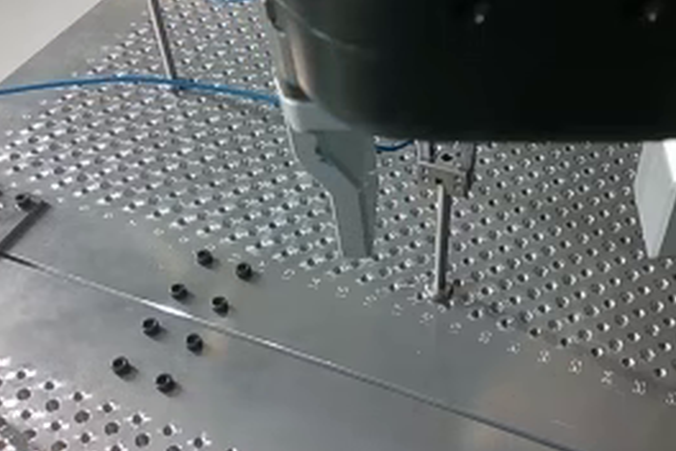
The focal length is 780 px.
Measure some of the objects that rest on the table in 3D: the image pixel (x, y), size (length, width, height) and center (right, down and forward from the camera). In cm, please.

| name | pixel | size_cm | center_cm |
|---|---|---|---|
| metal post | [444, 290] | [1.1, 0.9, 9.3] | [6.6, 1.4, 48.5] |

